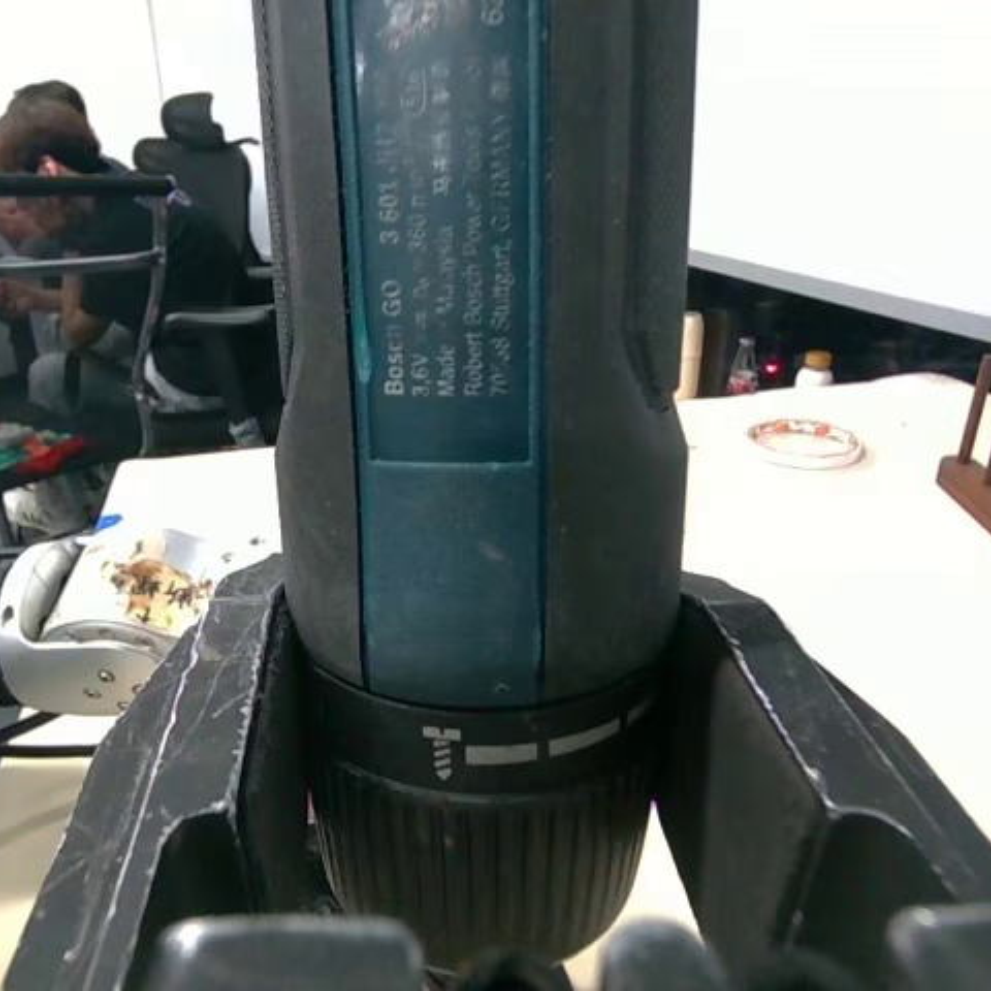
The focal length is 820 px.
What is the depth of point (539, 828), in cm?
7.3
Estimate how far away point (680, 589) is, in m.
0.078
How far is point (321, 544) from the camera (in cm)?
6.9
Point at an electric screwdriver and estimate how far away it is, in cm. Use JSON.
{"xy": [480, 164], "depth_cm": 5.9}
